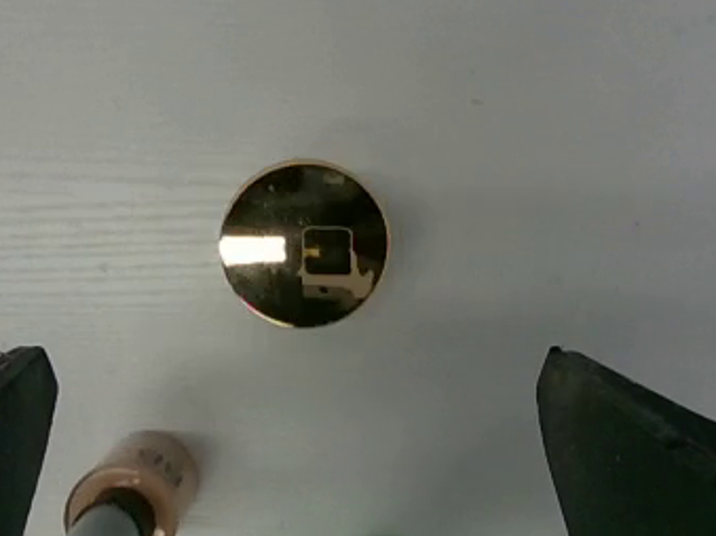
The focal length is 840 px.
Depth estimate for the gold compact near x=305, y=243, please. Answer in a sentence.
Answer: The gold compact near x=305, y=243 sits about 268 millimeters away.
What is the distance between the camera and the surface at x=577, y=406? Answer in a sentence.
Answer: I'd estimate 130 millimeters.
If I'm looking through this camera, how far away is the surface at x=562, y=66? Answer in a sentence.
Answer: The camera is 317 millimeters from the surface at x=562, y=66.
Looking at this photo, what's the depth of the surface at x=503, y=471? Answer in a sentence.
Answer: It's 319 millimeters away.
